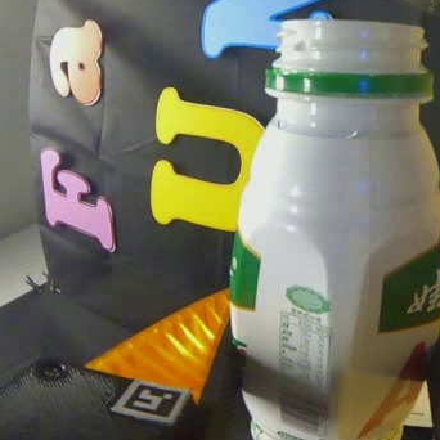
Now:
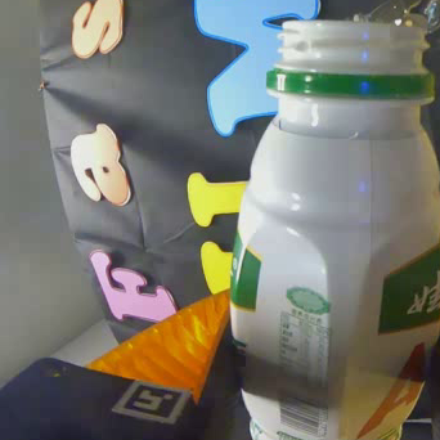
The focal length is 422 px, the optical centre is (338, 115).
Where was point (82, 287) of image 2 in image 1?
[24, 184]
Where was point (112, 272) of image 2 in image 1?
[58, 173]
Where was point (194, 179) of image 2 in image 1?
[168, 94]
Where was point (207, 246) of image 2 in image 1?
[162, 164]
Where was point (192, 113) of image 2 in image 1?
[183, 28]
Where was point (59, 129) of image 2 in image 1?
[47, 17]
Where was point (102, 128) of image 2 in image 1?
[90, 24]
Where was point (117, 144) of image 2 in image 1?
[100, 43]
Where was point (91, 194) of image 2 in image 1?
[60, 89]
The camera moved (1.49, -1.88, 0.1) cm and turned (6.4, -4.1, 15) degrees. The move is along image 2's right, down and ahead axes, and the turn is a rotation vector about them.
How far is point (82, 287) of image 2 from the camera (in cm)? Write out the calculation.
Match in image 1: (24, 184)
Lens distortion: too large to triangulate
Depth ≈ 191.1 cm
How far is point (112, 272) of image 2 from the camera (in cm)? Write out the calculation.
Match in image 1: (58, 173)
Lens distortion: too large to triangulate
Depth ≈ 100.4 cm
